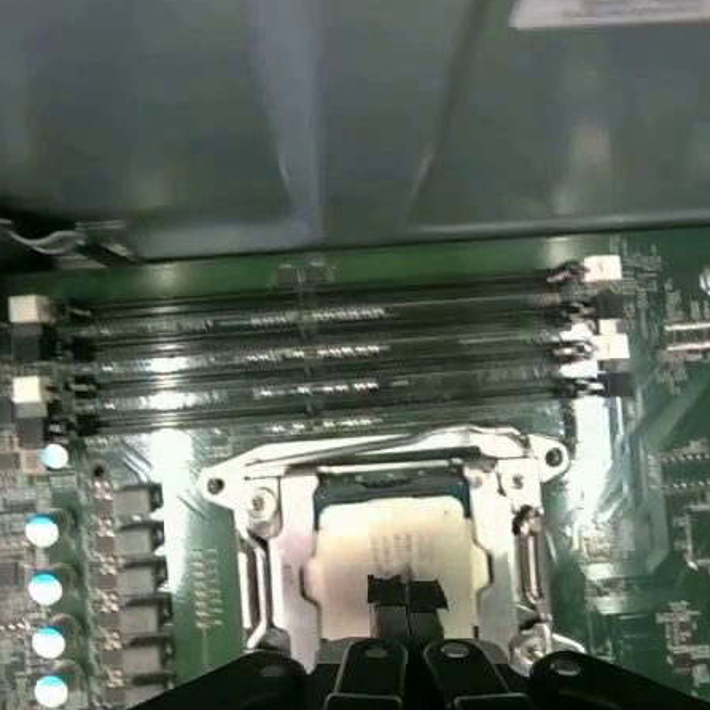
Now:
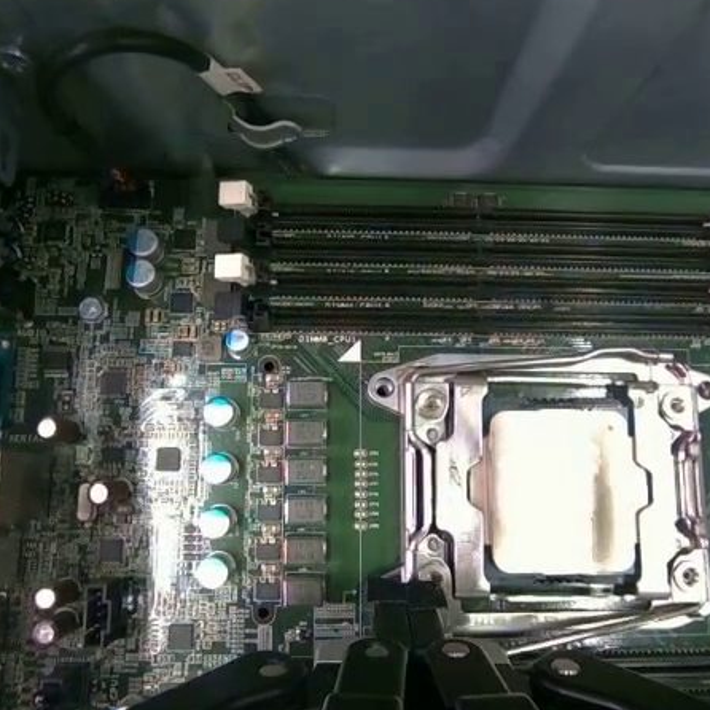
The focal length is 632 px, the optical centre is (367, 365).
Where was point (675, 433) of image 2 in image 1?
[516, 509]
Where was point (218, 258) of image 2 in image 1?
[16, 382]
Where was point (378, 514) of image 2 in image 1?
[220, 611]
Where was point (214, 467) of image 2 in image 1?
[42, 586]
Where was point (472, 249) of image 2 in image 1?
[299, 331]
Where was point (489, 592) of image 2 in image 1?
hidden
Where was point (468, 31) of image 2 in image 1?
[203, 158]
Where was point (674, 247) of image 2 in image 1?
[515, 308]
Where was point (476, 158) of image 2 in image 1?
[294, 232]
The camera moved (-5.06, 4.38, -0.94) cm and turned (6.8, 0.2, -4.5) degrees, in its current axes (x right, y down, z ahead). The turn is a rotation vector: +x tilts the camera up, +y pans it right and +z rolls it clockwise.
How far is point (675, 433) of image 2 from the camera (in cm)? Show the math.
Same point in image 1: (516, 509)
Lens distortion: small
With the camera's turn undone = (516, 509) rotated by (-6.8, -0.2, 4.5) degrees = (504, 602)
Shift in x = 504 - 675 = -171 px
Pixels from centre = 504 - 367 = 137 px
Depth = (focal length · move right - pixels from centre · move ahead) / shift = (632 · (-5.06) - 137 · (-0.94)) / (-171) = (-3197.92 - (-128.78)) / (-171) = -3069.14 / (-171) = 17.9 cm
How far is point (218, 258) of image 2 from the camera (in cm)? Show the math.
Same point in image 1: (16, 382)
Lens distortion: small
With the camera's turn undone = (16, 382) rotated by (-6.8, -0.2, 4.5) degrees = (7, 430)
Shift in x = 7 - 218 = -211 px
Pixels from centre = 7 - 367 = -360 px
Depth = (focal length · move right - pixels from centre · move ahead) / shift = (632 · (-5.06) - (-360) · (-0.94)) / (-211) = (-3197.92 - 338.4) / (-211) = -3536.32 / (-211) = 16.8 cm
